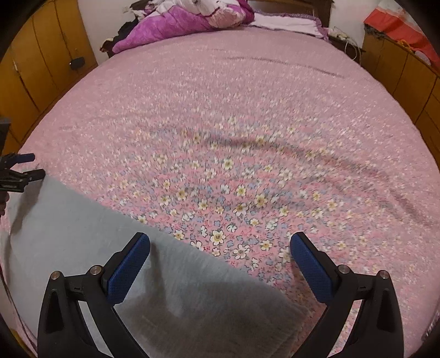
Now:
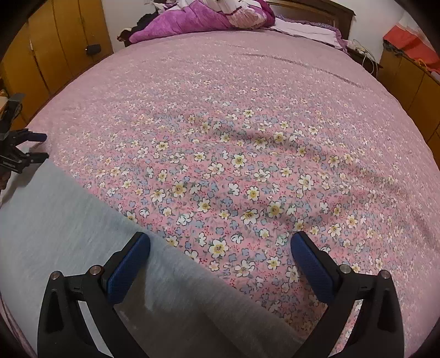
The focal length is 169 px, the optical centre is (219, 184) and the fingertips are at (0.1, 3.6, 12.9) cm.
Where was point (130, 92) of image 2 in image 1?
[124, 108]
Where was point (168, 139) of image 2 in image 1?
[167, 152]
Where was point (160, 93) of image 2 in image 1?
[152, 107]
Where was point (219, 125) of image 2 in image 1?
[208, 135]
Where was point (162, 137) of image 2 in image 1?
[160, 150]
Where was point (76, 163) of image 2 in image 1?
[85, 180]
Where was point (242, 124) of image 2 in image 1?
[228, 132]
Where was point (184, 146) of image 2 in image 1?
[181, 156]
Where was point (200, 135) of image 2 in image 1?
[193, 146]
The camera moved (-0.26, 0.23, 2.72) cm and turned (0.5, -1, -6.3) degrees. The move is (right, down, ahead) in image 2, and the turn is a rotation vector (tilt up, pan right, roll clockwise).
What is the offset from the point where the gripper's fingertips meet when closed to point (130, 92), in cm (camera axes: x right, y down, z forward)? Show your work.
In image 1: (124, 108)
Lens distortion: too large to triangulate
Depth ≈ 22.0 cm
Right of the camera ≈ -14.7 cm
Down from the camera ≈ -15.2 cm
From the fingertips = (right, down, depth) - fingertips = (-14.7, -15.2, 22.0) - (0.1, 3.6, 12.9) = (-14.8, -18.8, 9.1) cm
Would closing now pinch that exact spot? no
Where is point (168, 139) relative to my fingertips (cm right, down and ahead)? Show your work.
In image 1: (167, 152)
Lens distortion: small
Corrected for the turn = (167, 152) rotated by (-0.5, 1, 6.3) degrees = (174, 148)
Shift in y = 148 - 139 = 9 px, too small to triangulate
Depth ≈ 14.5 cm
Right of the camera ≈ -4.6 cm
Down from the camera ≈ -4.1 cm
From the fingertips = (right, down, depth) - fingertips = (-4.6, -4.1, 14.5) - (0.1, 3.6, 12.9) = (-4.7, -7.7, 1.6) cm
Would closing now pinch that exact spot? no
